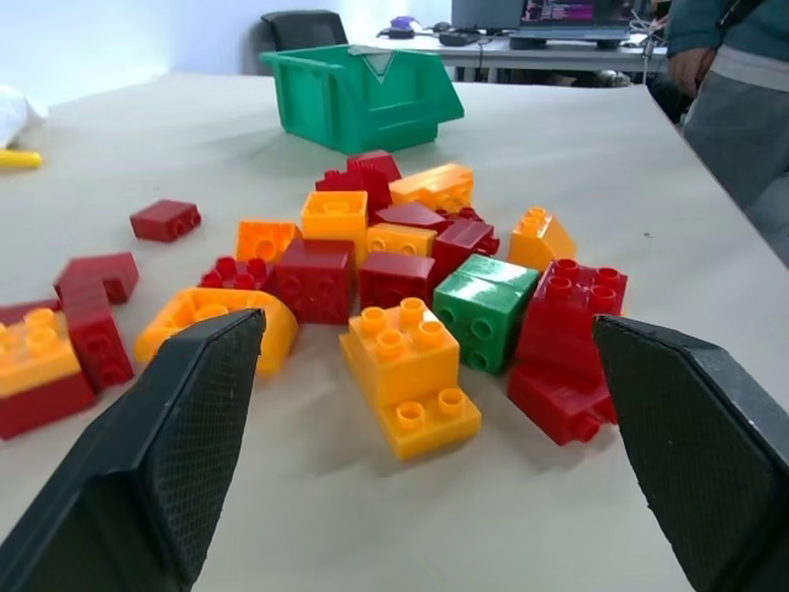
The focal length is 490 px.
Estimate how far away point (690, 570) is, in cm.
7.0
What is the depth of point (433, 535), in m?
0.139
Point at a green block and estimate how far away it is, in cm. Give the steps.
Pixel: (485, 308)
Opposite edges: (434, 293), (519, 324)
Apparent size = sqrt((519 - 434)^2 + (324 - 293)^2) = 90 px
Real size: about 3.4 cm
Depth = focal length * real size / apparent size = 490 * 3.4 / 90 = 18.5 cm
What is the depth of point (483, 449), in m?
0.165
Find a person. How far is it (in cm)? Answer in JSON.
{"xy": [740, 99], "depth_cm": 90.4}
